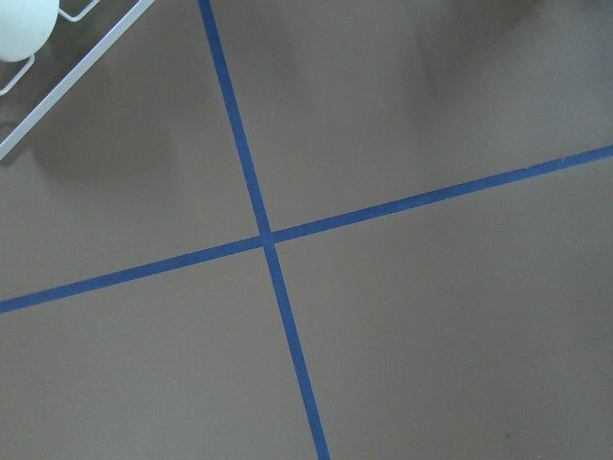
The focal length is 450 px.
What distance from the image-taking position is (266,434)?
38.5 cm

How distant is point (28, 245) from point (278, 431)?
26.6cm

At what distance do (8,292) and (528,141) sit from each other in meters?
0.465

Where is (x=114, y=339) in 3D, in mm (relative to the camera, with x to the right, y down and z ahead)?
(-164, 91, 380)

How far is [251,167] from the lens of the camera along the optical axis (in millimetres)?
381

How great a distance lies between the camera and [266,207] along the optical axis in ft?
1.255

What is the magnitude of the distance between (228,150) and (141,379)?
21.0 centimetres

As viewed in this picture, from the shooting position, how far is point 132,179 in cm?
37.9

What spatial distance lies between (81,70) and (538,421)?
494mm

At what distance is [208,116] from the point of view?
1.246 ft

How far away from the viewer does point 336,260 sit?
1.260 ft

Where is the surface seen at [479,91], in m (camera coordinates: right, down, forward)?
(0.149, -0.122, 0.386)

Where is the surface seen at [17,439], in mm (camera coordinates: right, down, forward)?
(-248, 177, 379)

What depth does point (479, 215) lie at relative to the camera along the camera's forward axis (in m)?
0.386

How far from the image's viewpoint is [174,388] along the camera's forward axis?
0.383 meters

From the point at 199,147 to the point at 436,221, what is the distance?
21.3 centimetres

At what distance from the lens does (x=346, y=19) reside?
38.2 centimetres

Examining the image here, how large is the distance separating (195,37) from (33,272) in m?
0.243
